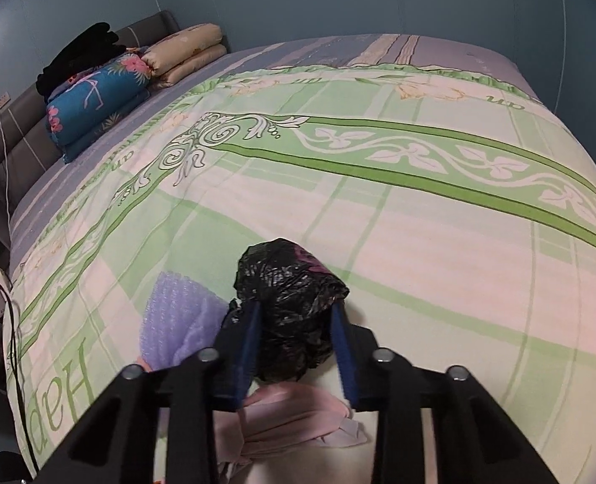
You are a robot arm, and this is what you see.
Q1. Along the viewing direction, how far away is the green-patterned bed at pixel column 422, row 228?
1) 17 cm
2) 27 cm
3) 11 cm
A1. 1) 17 cm

Q2. Along the viewing direction, how far away is the crumpled black plastic bag at pixel column 292, row 291?
1) 12 cm
2) 5 cm
A2. 1) 12 cm

Q3. Along the viewing direction, how far away is pixel column 278, row 19?
1) 262 cm
2) 171 cm
3) 112 cm
4) 73 cm
A3. 3) 112 cm

Q4. Along the viewing direction, how far away is the pink mask at pixel column 288, row 421?
1) 11 cm
2) 2 cm
3) 1 cm
4) 5 cm
A4. 1) 11 cm

Q5. Along the viewing direction, how far away is pixel column 229, row 279?
1) 19 cm
2) 31 cm
A5. 1) 19 cm

Q6. Along the viewing direction, how far away is pixel column 166, row 181?
1) 32 cm
2) 94 cm
3) 19 cm
4) 55 cm
A6. 1) 32 cm

Q7. Estimate the distance between the camera and pixel column 306, row 319.
1) 11 cm
2) 5 cm
A7. 1) 11 cm

